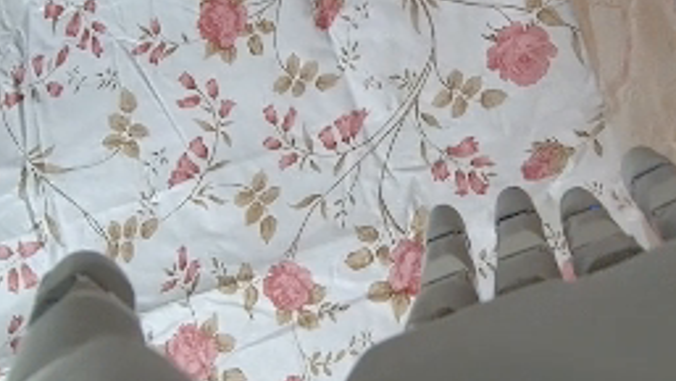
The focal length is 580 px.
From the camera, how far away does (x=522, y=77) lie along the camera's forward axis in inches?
21.34

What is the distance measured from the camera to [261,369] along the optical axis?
60.5cm

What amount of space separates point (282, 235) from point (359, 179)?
93 millimetres

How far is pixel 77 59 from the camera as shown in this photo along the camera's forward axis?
0.723 metres

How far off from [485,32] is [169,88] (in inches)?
13.93

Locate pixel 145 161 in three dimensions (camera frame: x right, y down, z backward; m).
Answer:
(-0.203, -0.033, -0.690)

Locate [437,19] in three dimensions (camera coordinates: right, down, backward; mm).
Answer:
(107, -164, -588)

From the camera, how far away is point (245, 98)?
66.1 cm

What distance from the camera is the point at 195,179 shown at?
0.671 meters

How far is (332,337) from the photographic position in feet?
1.913

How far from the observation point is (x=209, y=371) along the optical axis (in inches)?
24.49

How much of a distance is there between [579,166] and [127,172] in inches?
19.10

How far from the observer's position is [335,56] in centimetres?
63.3

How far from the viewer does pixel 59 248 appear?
71.5 cm

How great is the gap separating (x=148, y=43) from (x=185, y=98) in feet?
0.244

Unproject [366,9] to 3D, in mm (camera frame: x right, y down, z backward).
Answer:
(35, -182, -624)

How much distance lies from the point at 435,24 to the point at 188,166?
0.304m

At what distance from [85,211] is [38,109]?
127mm
